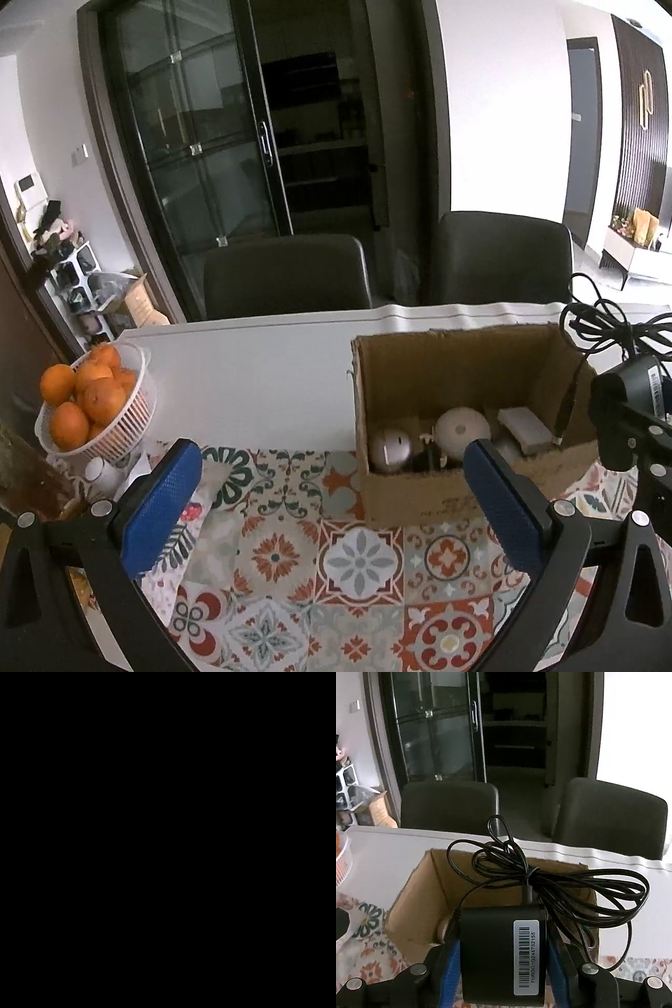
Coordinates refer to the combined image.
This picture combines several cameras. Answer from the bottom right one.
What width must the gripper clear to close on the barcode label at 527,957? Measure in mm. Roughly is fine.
12 millimetres

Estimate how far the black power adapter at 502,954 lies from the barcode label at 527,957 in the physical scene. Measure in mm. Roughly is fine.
12 millimetres

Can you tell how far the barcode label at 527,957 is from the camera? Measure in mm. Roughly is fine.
100 millimetres

